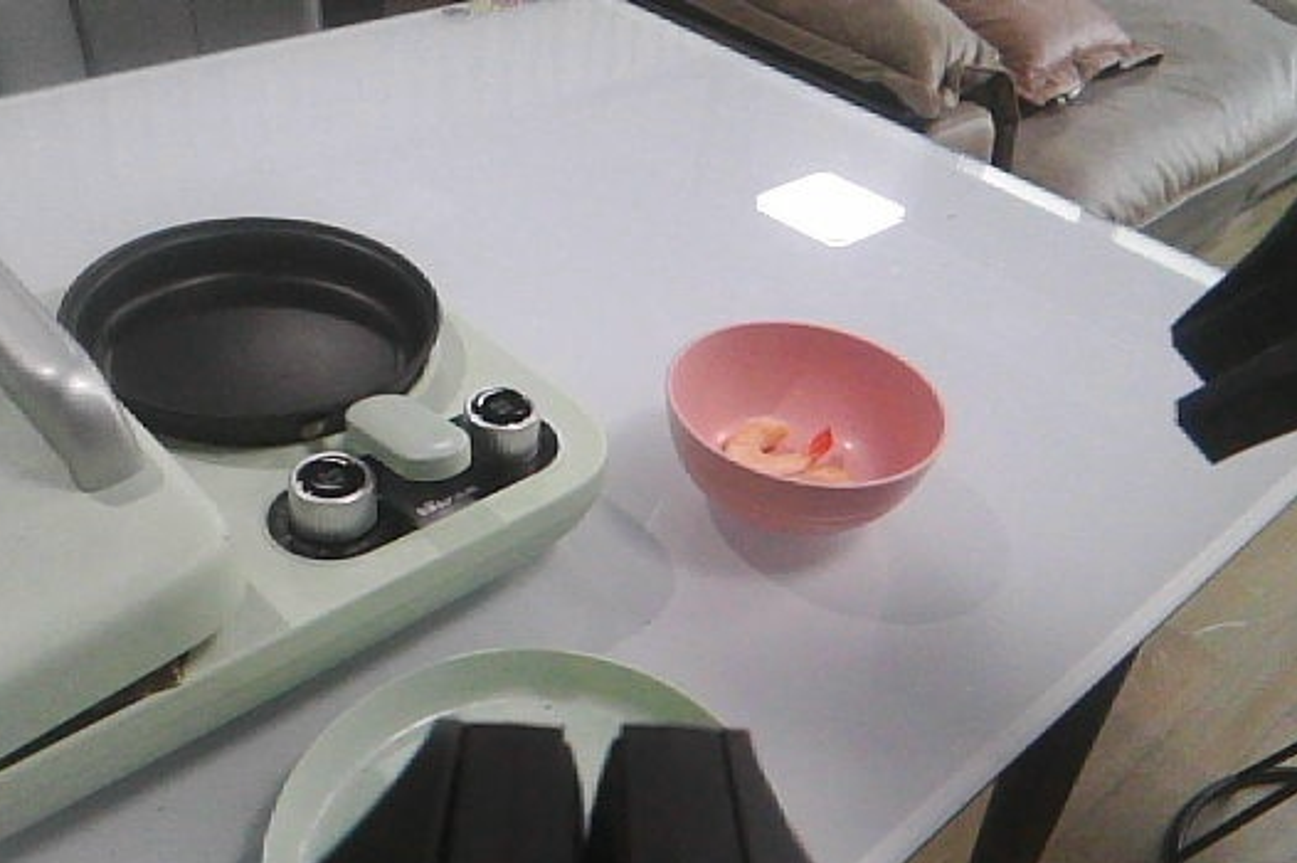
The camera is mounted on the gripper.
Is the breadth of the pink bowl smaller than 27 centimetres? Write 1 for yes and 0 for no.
1
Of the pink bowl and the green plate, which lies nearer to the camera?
The green plate.
